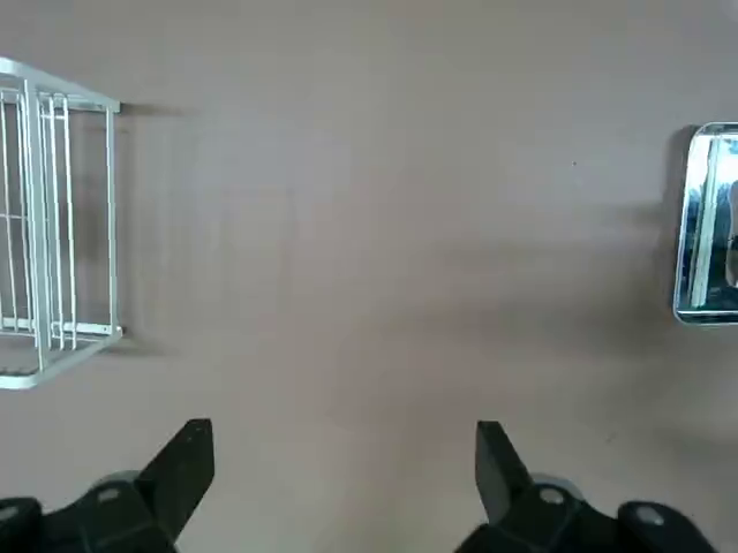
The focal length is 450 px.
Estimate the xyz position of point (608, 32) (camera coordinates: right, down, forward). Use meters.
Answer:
(0.301, -0.318, 0.563)

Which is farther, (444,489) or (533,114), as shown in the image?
(444,489)

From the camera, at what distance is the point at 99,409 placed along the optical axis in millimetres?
644

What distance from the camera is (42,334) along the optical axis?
480mm

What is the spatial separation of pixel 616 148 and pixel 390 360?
414 millimetres

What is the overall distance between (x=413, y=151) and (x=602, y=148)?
0.818ft

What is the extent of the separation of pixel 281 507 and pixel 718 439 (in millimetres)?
651

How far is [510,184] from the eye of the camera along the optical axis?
59.3cm

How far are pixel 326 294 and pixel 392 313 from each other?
9.5 cm

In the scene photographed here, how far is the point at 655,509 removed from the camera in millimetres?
89

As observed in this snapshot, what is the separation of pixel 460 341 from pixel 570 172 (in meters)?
0.270

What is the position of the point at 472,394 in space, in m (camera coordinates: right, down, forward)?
(0.144, 0.160, 0.638)

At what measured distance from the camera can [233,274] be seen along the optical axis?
0.613 m

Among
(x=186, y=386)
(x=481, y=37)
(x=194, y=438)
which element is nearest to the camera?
(x=194, y=438)

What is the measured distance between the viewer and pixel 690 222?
0.590 m

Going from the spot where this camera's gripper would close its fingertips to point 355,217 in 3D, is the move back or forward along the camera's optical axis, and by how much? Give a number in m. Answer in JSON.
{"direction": "forward", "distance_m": 0.444}

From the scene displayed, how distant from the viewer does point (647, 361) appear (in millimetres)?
630

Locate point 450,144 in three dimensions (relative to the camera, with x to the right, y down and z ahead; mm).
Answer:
(104, -182, 586)

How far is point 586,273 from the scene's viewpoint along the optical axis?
24.04 inches

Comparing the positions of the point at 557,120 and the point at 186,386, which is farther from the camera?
the point at 186,386

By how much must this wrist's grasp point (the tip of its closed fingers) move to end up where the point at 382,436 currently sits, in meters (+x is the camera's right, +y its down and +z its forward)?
(0.025, 0.172, 0.493)

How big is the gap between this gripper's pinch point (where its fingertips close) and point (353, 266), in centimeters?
46.1

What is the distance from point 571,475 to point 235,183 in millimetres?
636

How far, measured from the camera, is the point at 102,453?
656 mm

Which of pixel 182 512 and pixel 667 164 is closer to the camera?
pixel 182 512

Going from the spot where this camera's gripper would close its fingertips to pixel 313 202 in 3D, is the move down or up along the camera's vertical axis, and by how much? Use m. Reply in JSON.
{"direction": "up", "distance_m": 0.158}

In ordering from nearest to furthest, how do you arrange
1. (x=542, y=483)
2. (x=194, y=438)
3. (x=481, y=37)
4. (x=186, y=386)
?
(x=542, y=483) < (x=194, y=438) < (x=481, y=37) < (x=186, y=386)
